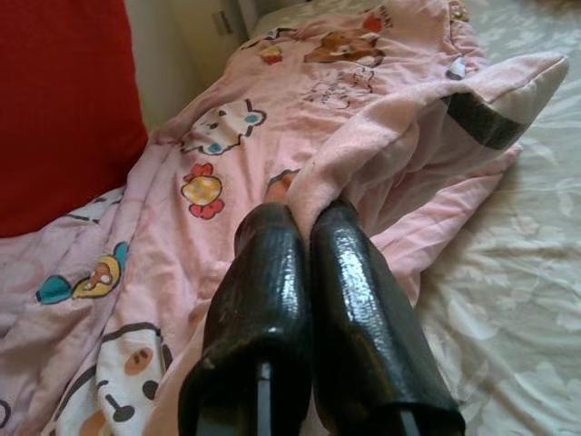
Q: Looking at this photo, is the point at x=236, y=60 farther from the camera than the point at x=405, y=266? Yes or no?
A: Yes
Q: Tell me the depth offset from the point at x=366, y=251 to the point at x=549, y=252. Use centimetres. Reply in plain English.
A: The depth gap between the point at x=366, y=251 and the farther point at x=549, y=252 is 33.6 centimeters.
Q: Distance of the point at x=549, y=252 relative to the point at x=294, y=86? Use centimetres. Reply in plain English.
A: The actual distance between the point at x=294, y=86 and the point at x=549, y=252 is close to 58.4 centimeters.
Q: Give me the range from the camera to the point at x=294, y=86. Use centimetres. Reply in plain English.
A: From the viewpoint of this photo, the point at x=294, y=86 is 79.9 centimeters away.
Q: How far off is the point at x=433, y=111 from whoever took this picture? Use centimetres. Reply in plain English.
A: The image puts the point at x=433, y=111 at a depth of 10.4 centimeters.
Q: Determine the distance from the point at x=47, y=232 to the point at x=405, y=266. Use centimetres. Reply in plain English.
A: Measured in 3D, the distance from the point at x=47, y=232 to the point at x=405, y=266 is 48.8 centimeters.
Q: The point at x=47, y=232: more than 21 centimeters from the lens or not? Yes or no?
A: Yes
